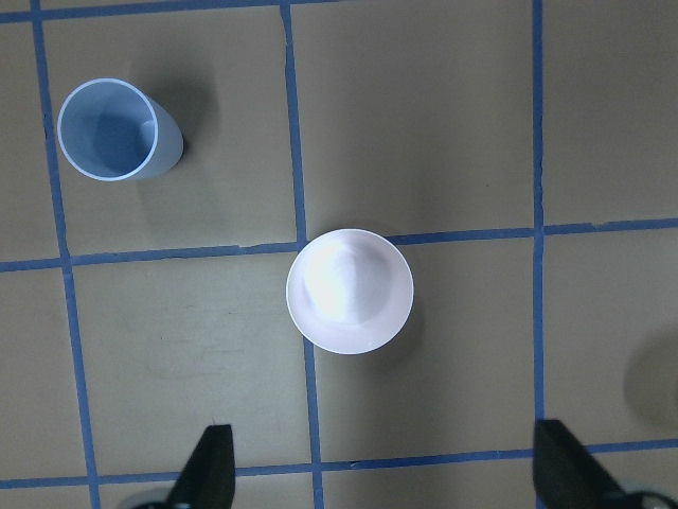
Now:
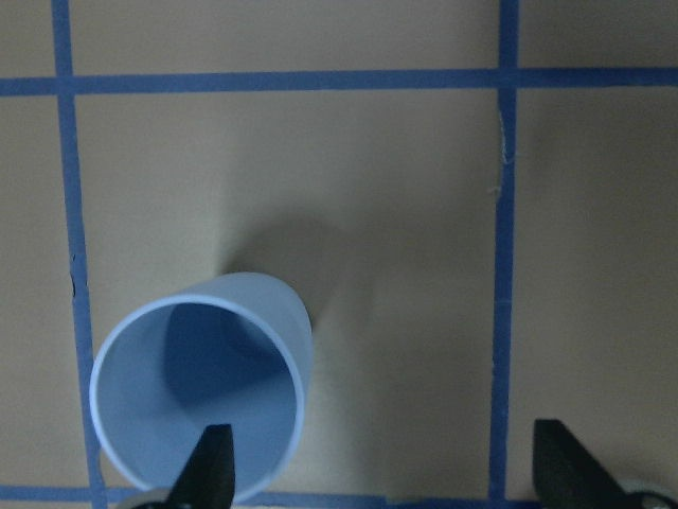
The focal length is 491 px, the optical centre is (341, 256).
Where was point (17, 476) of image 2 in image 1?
[16, 257]
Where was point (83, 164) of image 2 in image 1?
[50, 60]
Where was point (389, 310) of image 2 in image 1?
[231, 134]
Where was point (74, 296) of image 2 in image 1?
[48, 139]
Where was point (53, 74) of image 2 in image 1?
[31, 9]
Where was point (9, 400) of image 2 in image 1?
[9, 208]
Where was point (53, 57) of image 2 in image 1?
out of view
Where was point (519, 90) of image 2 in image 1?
[290, 6]
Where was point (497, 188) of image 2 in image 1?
[283, 60]
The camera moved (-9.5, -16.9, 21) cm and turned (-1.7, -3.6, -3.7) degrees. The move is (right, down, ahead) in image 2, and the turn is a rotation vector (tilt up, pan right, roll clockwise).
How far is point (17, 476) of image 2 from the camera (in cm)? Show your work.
Match in image 1: (16, 257)
Lens distortion: small
Without the rotation = (16, 257) rotated by (1.7, 3.6, 3.7) degrees = (59, 223)
Parallax in y = 223 - 476 = -253 px
Pixels from centre = 223 - 256 = -33 px
Depth = (focal length × move down - pixels from centre × move ahead) / parallax = (491 × (-16.9) - (-33) × 21) / (-253) = (-8297.9 - (-693)) / (-253) = -7604.9 / (-253) = 30.1 cm
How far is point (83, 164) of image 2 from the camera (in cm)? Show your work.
Match in image 1: (50, 60)
Lens distortion: small
Without the rotation = (50, 60) rotated by (1.7, 3.6, 3.7) degrees = (100, 33)
Parallax in y = 33 - 164 = -131 px
Pixels from centre = 33 - 256 = -223 px
Depth = (focal length × move down - pixels from centre × move ahead) / parallax = (491 × (-16.9) - (-223) × 21) / (-131) = (-8297.9 - (-4683)) / (-131) = -3614.9 / (-131) = 27.6 cm
